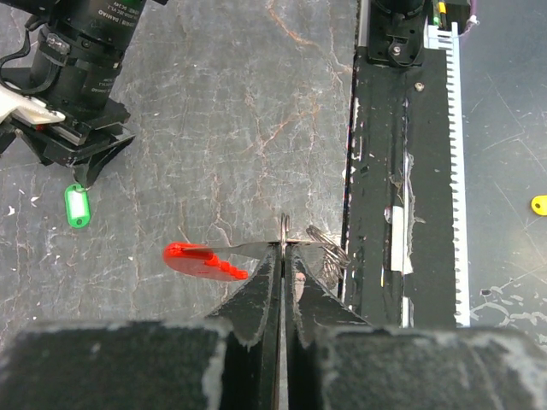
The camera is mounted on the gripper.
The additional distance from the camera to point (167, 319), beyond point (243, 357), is 32 centimeters.
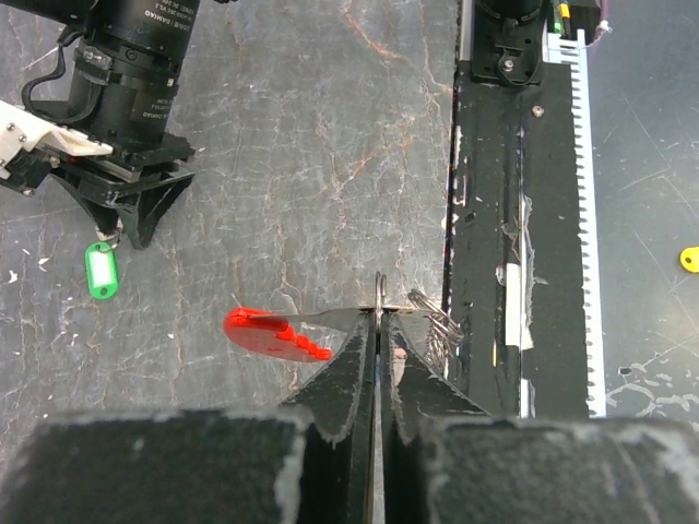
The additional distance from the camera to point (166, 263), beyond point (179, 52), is 10 centimeters.
